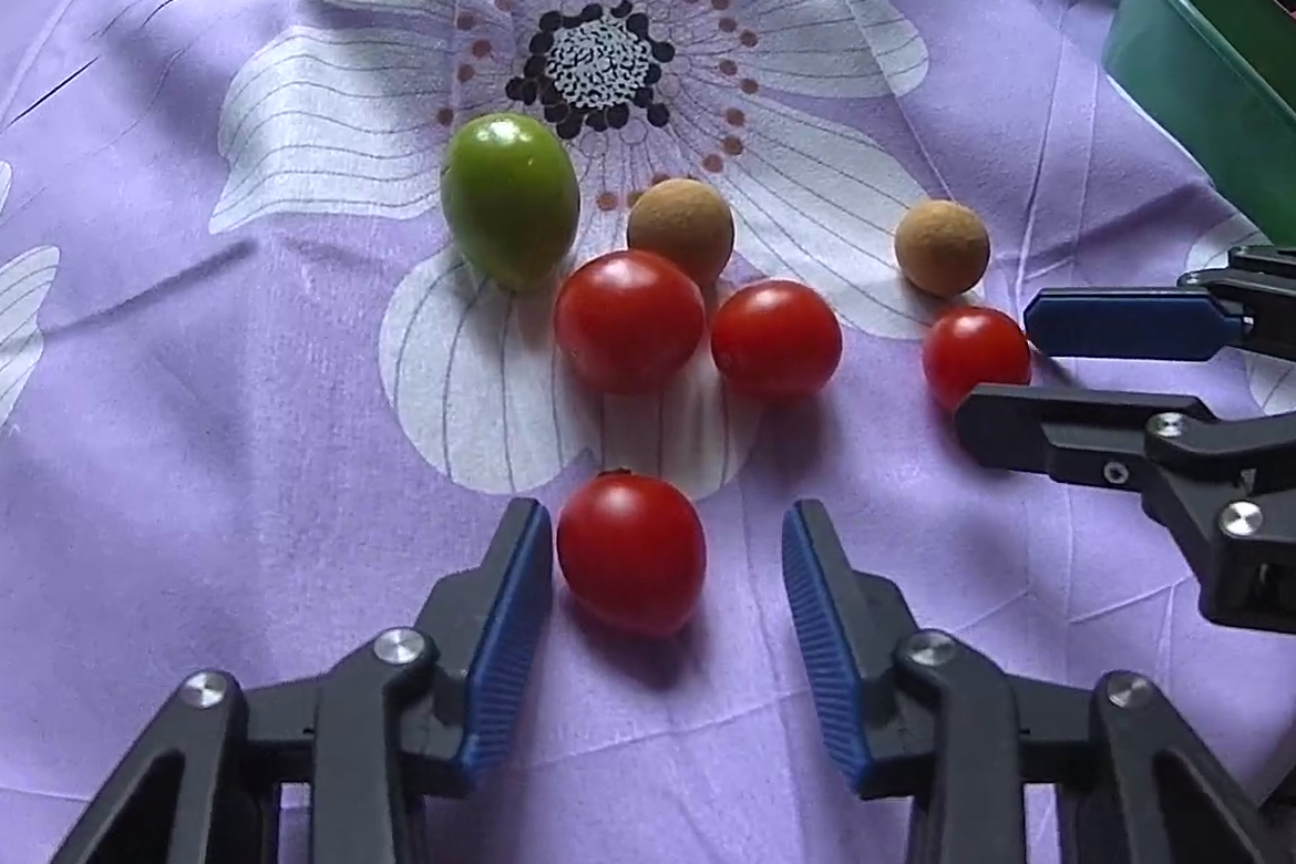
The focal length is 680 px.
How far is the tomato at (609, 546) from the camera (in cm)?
11.6
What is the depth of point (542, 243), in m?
0.151
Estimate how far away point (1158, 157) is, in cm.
18.0
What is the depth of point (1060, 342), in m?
0.158
